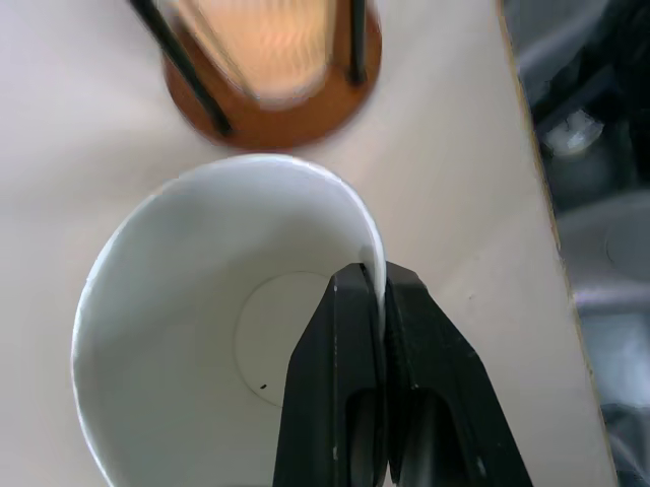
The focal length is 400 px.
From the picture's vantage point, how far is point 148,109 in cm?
20.0

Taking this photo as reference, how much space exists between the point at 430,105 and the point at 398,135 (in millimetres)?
22

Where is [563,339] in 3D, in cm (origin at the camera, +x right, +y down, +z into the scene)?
(10.2, 4.0, 16.9)

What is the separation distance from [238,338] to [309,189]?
7.5 centimetres

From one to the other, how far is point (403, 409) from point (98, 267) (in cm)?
7.1

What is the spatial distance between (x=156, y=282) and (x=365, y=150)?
0.391ft

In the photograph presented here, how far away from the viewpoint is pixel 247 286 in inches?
5.66

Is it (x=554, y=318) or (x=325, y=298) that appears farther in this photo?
(x=554, y=318)

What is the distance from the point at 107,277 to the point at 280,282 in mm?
71

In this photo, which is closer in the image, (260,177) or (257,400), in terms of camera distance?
(260,177)

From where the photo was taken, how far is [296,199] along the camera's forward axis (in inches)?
3.89

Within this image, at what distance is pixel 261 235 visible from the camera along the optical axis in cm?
12.0

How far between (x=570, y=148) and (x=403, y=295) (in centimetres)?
97.3

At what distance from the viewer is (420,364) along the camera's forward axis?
6.2 centimetres

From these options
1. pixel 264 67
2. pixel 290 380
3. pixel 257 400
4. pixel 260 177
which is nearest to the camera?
pixel 290 380

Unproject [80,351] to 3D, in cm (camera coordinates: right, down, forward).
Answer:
(-5.3, 2.3, 8.5)

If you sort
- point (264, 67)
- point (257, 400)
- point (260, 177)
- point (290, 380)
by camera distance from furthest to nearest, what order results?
point (264, 67), point (257, 400), point (260, 177), point (290, 380)

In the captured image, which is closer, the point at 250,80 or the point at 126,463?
the point at 126,463

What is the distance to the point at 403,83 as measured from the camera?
19.3 cm

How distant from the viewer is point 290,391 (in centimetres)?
6.1

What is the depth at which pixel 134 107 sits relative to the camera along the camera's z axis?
20.0cm

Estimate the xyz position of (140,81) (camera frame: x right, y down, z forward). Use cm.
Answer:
(-9.4, -8.4, 20.2)

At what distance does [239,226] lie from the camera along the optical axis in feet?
0.369
